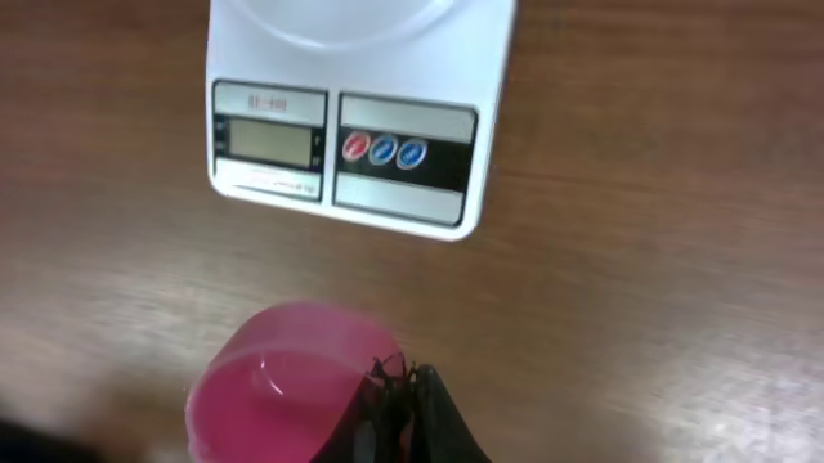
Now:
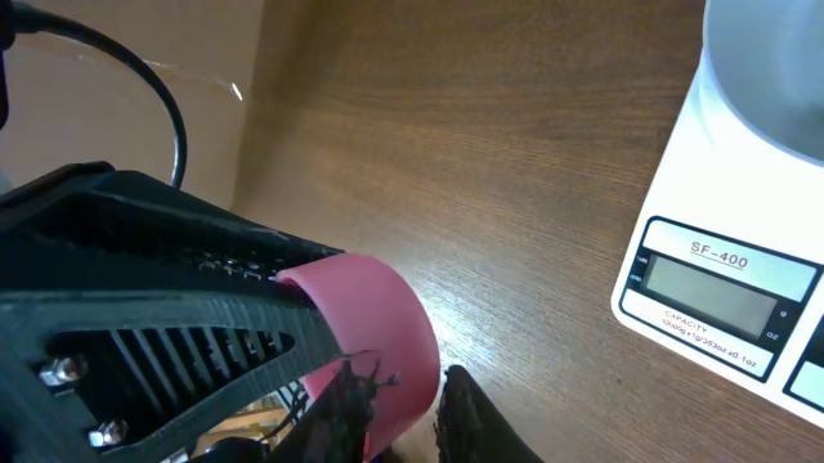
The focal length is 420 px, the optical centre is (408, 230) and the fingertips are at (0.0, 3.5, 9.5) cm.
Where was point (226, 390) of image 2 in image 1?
out of view
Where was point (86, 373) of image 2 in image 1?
out of view
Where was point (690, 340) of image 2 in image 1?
[270, 187]
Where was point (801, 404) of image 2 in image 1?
[344, 209]
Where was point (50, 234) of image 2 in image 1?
out of view
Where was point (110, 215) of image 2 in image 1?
out of view
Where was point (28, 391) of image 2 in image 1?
out of view
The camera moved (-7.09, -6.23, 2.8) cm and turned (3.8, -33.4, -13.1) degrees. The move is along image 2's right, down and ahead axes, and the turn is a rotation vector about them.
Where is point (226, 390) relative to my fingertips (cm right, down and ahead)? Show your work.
Same point in image 1: out of view, so can't triangulate
Depth by eye: about 9.8 cm
Right of the camera = (x - centre x) * depth / focal length = (226 - 408) * 9.8 / 420 = -4.2 cm
Down from the camera = (y - centre y) * depth / focal length = (390 - 230) * 9.8 / 420 = 3.7 cm
Offset = (right, down, depth) - fingertips = (-4.2, 3.7, 9.8) - (0.0, 3.5, 9.5) = (-4.2, 0.2, 0.3) cm
Between the fingers? maybe
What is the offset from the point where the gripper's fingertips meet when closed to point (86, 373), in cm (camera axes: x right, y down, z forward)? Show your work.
Same point in image 1: out of view, so can't triangulate
Depth by eye: about 9.1 cm
Right of the camera = (x - centre x) * depth / focal length = (86 - 408) * 9.1 / 420 = -7.0 cm
Down from the camera = (y - centre y) * depth / focal length = (373 - 230) * 9.1 / 420 = 3.1 cm
Offset = (right, down, depth) - fingertips = (-7.0, 3.1, 9.1) - (0.0, 3.5, 9.5) = (-7.0, -0.4, -0.4) cm
Between the fingers? no
